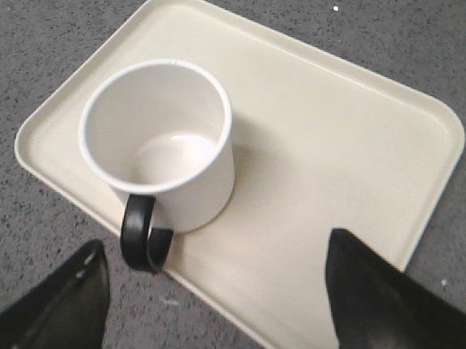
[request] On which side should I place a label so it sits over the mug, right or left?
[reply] Left.
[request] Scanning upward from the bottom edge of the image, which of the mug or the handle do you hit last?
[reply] The mug.
